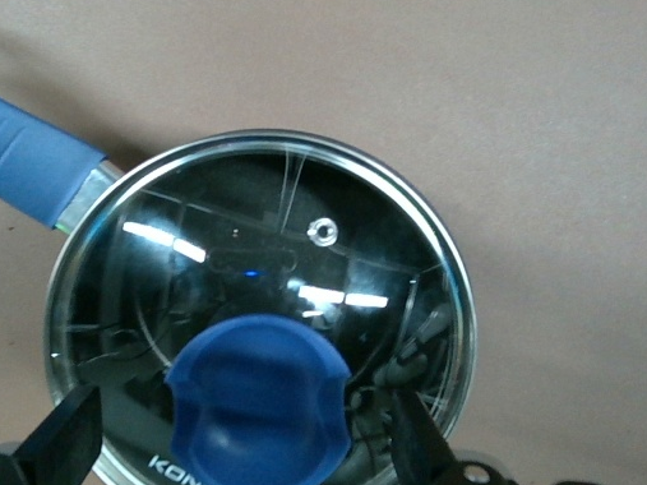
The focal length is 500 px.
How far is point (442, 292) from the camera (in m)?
0.186
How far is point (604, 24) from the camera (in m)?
0.263
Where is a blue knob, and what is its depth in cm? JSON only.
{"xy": [257, 403], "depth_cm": 15.3}
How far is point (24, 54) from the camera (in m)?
0.259
